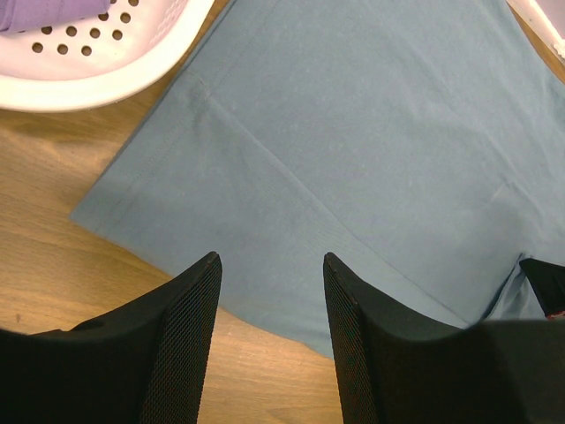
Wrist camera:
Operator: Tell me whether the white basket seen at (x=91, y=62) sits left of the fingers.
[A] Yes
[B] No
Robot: A
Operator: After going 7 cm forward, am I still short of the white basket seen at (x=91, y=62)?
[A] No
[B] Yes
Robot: B
